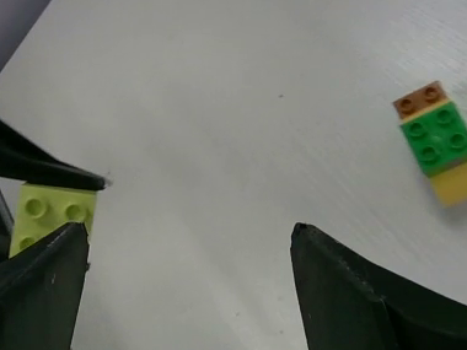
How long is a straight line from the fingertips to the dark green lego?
7.5 inches
